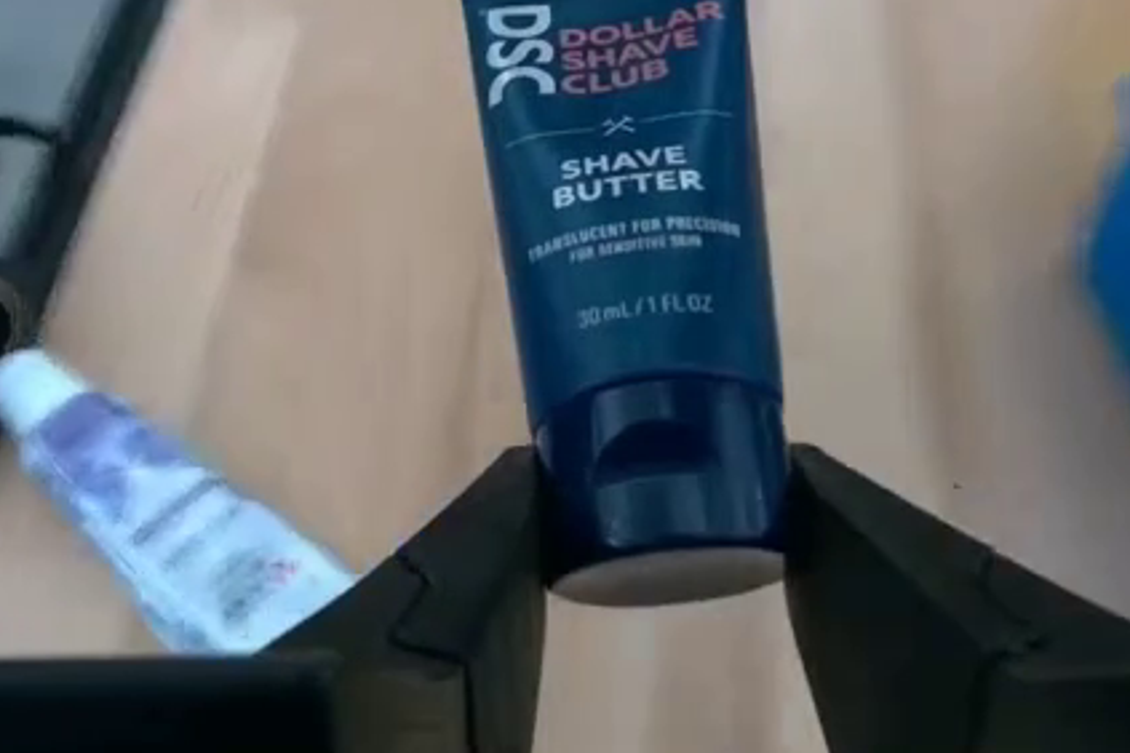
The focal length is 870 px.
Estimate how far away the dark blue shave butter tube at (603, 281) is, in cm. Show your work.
Actual size: about 3.0 cm
Edges: (508, 294), (770, 259)
Size in pixels = sqrt((770 - 508)^2 + (294 - 259)^2) = 264 px
Depth = focal length * actual size / size in pixels = 870 * 3.0 / 264 = 9.9 cm
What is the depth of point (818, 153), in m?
0.241
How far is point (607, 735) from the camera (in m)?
0.176
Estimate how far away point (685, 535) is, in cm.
8.6
